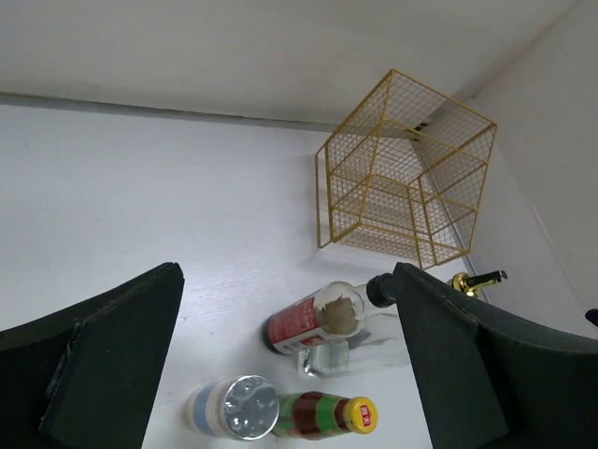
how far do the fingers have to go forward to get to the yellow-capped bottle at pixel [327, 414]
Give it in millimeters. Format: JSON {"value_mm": 7}
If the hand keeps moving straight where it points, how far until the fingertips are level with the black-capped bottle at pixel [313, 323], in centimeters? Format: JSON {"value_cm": 9.9}
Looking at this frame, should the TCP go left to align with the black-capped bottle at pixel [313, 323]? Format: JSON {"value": false}
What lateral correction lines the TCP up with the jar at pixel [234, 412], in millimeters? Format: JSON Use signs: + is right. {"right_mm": -56}
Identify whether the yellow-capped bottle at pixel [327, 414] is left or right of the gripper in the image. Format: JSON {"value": "right"}
